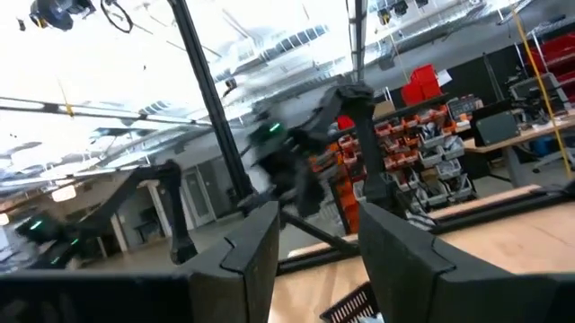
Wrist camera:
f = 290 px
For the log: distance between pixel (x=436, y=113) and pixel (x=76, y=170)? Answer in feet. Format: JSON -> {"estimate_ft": 16.6}
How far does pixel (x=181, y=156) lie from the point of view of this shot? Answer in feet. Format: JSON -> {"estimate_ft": 15.4}
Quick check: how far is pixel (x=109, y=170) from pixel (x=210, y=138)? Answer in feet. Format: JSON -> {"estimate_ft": 5.6}
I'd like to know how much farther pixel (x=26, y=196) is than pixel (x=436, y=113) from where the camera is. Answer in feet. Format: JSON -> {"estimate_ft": 7.6}
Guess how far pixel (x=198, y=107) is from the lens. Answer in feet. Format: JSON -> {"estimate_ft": 15.3}
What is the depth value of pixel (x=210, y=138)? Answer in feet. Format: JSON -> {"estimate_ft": 15.2}
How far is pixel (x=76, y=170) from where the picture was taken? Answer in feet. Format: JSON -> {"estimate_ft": 14.9}
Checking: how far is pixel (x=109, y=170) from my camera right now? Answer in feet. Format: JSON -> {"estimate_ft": 15.2}
